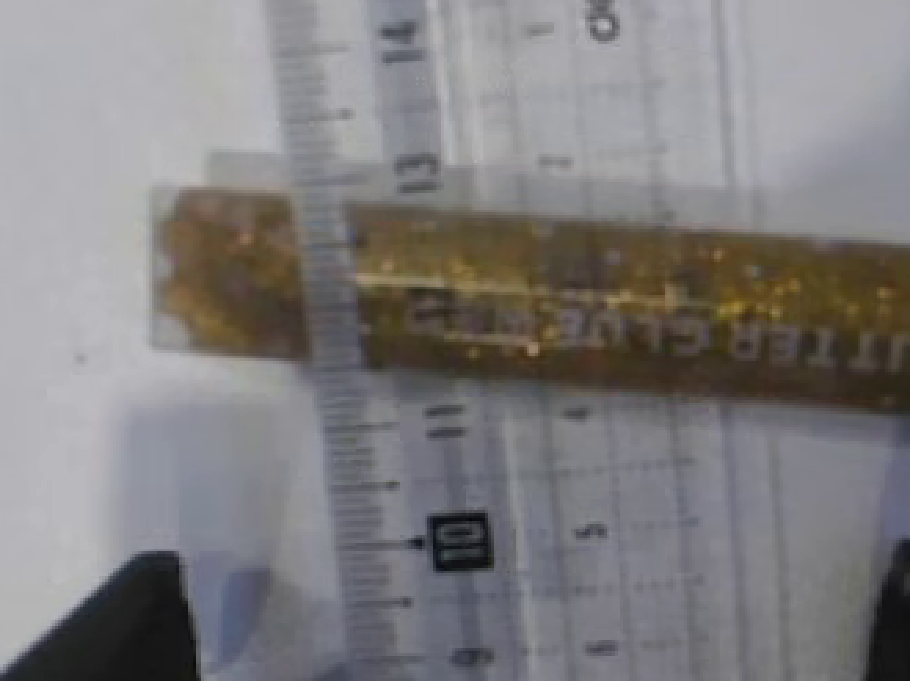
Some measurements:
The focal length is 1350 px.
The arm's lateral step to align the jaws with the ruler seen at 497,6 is 0.2 cm left.
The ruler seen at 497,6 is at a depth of 10.7 cm.
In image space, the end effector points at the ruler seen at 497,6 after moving up.
